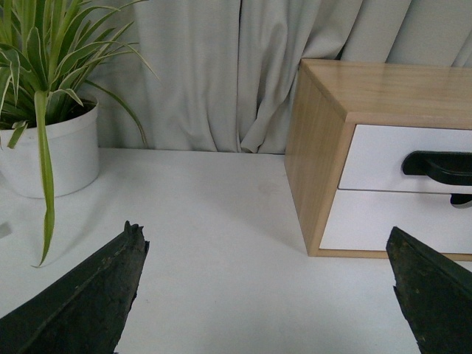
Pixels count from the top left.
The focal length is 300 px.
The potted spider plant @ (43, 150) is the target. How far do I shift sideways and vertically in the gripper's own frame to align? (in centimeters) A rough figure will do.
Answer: 25 centimeters left / 8 centimeters down
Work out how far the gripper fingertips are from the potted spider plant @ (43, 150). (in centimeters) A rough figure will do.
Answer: about 36 centimeters
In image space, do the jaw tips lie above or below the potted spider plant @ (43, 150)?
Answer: below
